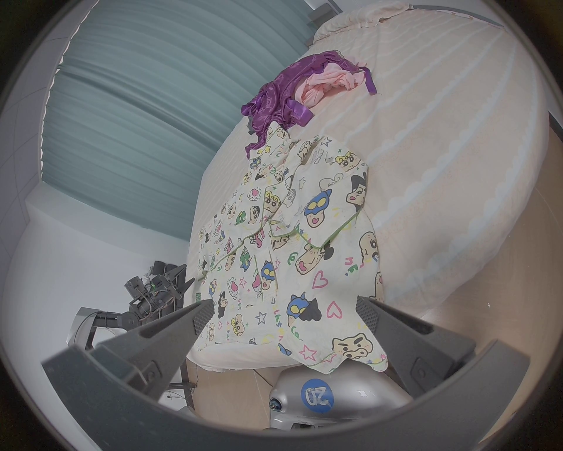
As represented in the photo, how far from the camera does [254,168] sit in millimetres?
432

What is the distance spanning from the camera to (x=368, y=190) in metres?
0.181

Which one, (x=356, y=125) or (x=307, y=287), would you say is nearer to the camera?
(x=307, y=287)

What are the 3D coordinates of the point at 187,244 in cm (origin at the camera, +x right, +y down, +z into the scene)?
(-154.4, 31.0, 225.0)

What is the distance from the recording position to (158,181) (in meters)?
1.470

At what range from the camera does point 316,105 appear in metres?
0.347

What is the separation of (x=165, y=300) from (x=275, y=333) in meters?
0.394

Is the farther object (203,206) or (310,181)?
(203,206)

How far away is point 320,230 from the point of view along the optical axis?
188 mm

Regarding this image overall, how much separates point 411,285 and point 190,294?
0.712 metres

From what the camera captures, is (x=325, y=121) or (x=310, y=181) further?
(x=325, y=121)

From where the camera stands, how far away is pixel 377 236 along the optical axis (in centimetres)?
15.6

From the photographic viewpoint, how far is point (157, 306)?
34.9 centimetres

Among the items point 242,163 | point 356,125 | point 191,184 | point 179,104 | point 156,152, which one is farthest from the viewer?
point 191,184

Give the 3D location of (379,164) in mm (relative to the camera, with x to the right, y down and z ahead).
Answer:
(136, -84, 177)

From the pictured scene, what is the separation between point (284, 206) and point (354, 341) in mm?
245

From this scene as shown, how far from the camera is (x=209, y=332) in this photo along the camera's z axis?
0.329 meters

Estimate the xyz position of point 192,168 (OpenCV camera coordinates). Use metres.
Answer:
(-1.011, -0.657, 1.529)

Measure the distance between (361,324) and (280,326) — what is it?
11.5 centimetres

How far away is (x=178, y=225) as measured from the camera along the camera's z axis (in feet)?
6.646

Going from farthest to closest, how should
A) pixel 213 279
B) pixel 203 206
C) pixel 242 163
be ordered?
pixel 203 206 → pixel 242 163 → pixel 213 279

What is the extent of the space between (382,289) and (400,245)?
51 mm

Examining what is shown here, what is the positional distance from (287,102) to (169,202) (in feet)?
6.649
